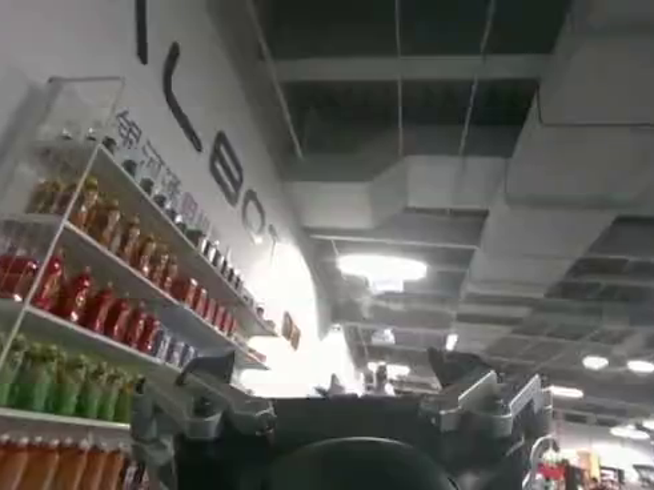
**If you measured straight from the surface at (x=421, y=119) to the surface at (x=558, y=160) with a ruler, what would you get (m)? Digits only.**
1.51

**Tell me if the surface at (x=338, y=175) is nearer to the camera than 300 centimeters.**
No.

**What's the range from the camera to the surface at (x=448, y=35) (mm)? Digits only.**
3748

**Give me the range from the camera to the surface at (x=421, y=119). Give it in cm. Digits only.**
488

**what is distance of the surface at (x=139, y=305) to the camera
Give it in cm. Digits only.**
228

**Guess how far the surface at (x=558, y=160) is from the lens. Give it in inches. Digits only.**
155

